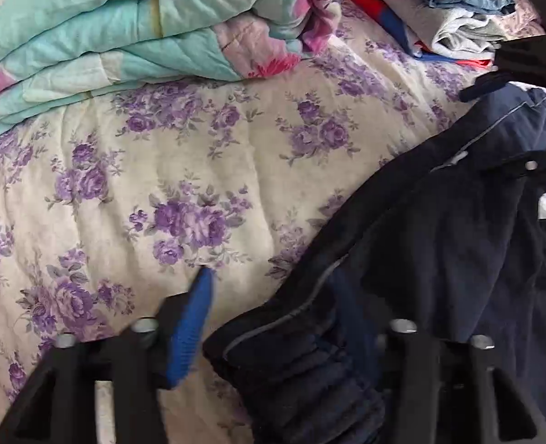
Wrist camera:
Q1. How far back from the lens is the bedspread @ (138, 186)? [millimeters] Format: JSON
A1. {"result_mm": 150}

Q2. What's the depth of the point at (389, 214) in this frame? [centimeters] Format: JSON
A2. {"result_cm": 14.8}

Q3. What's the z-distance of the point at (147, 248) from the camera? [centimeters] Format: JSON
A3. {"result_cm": 14.0}

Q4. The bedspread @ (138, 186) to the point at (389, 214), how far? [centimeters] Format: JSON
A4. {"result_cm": 14.5}

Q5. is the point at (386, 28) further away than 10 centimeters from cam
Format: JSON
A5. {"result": true}

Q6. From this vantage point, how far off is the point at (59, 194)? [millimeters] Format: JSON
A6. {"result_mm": 138}

